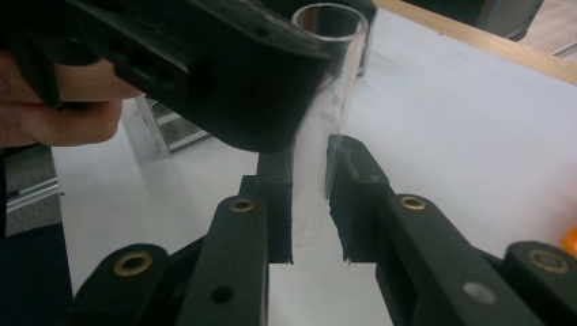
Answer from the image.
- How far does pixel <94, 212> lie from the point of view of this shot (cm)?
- 23.3 cm
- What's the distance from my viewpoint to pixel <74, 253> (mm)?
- 209 mm
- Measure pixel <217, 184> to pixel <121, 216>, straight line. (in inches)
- 3.0 in
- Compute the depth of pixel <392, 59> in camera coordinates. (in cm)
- 37.6 cm
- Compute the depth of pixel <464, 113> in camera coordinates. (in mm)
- 299 mm
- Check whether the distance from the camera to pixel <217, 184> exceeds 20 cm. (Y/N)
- Y
